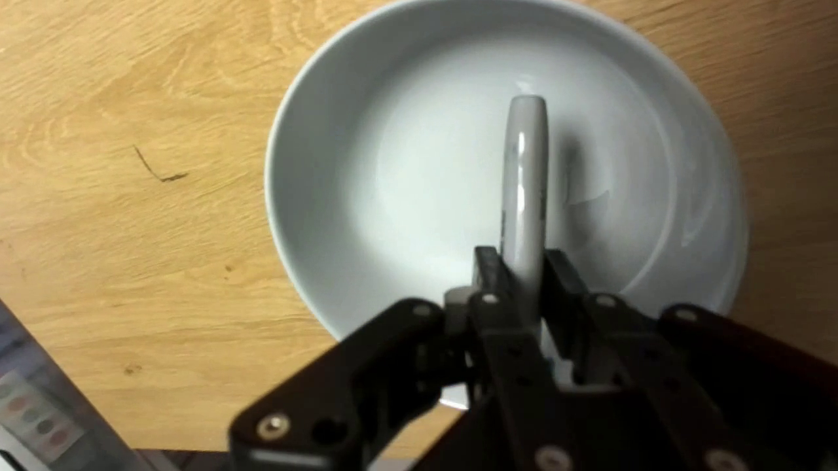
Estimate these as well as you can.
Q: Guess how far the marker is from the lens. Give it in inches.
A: I'd estimate 6.0 inches.
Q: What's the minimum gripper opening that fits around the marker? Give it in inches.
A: Best guess: 0.5 inches.
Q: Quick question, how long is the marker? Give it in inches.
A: It measures roughly 2.4 inches.
